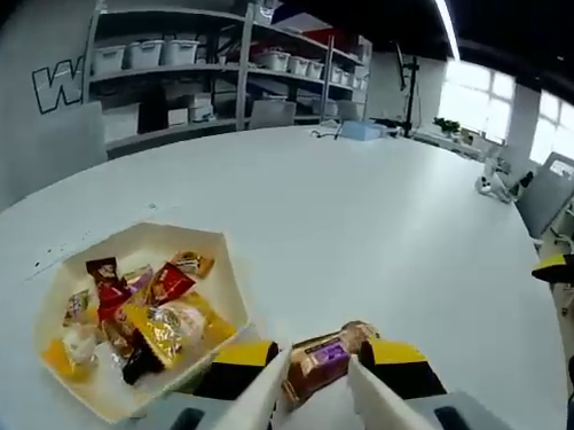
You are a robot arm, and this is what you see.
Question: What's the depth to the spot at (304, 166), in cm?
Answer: 57.4 cm.

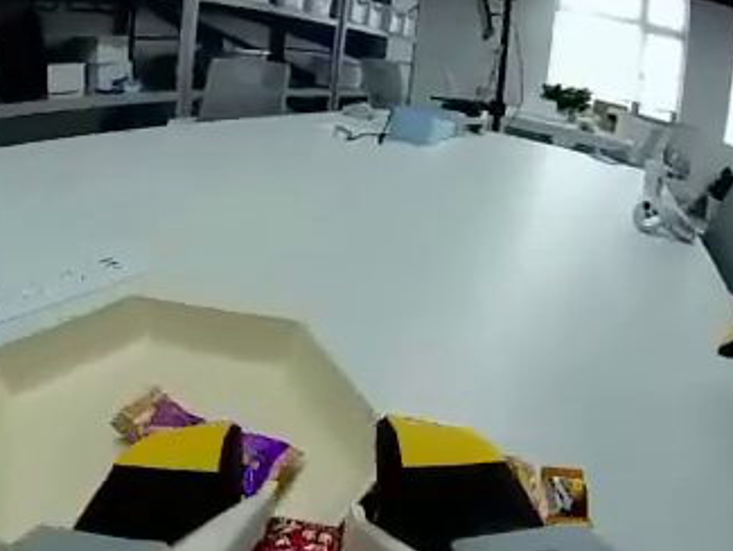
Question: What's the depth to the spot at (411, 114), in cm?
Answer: 119.5 cm.

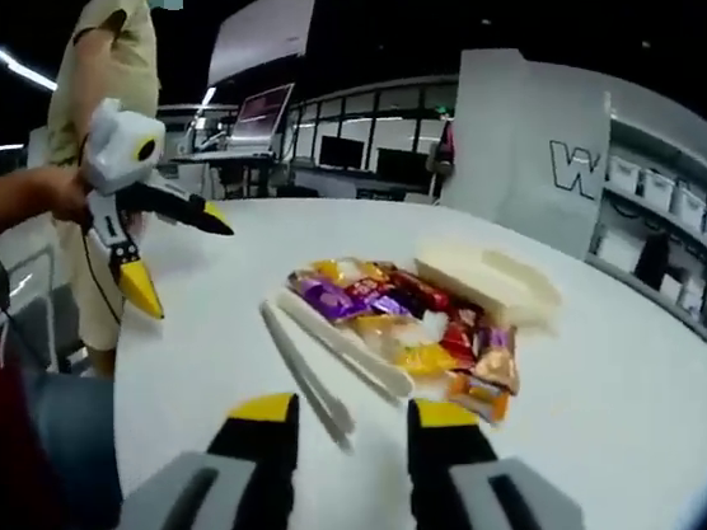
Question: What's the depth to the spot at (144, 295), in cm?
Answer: 14.4 cm.

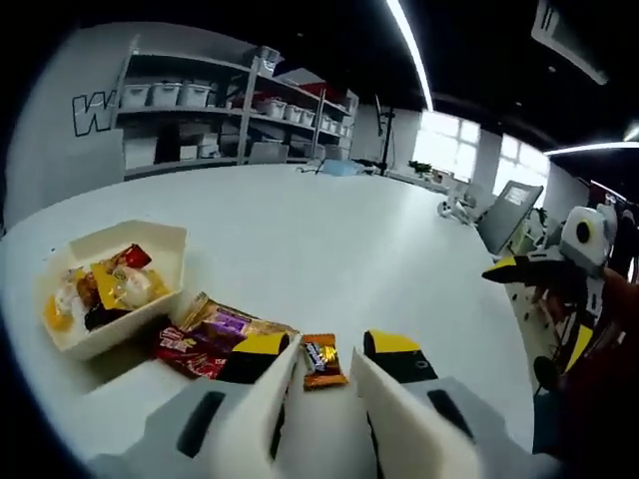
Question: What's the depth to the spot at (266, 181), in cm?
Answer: 70.6 cm.

